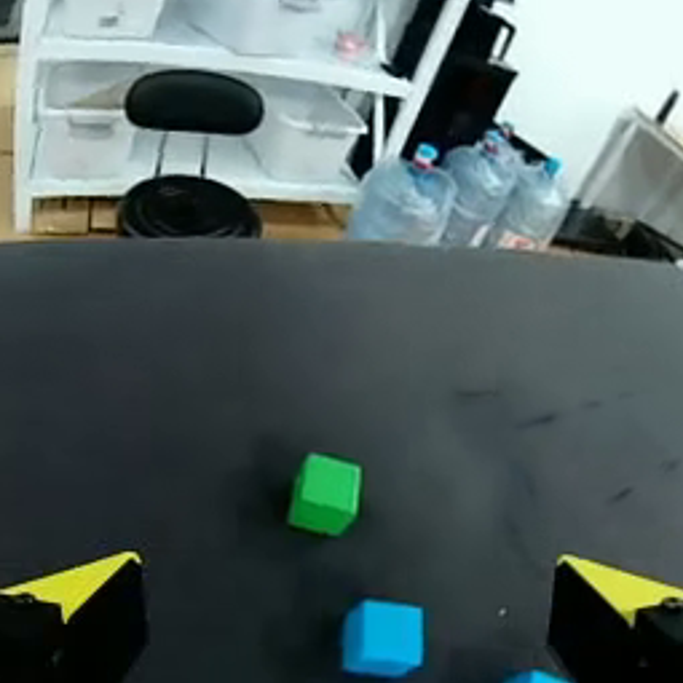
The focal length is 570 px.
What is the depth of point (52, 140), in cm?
129.9
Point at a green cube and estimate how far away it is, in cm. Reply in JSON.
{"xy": [325, 494], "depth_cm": 28.4}
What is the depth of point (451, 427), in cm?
38.9
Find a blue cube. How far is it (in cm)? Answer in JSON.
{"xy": [384, 633], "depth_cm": 23.6}
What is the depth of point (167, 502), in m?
0.280
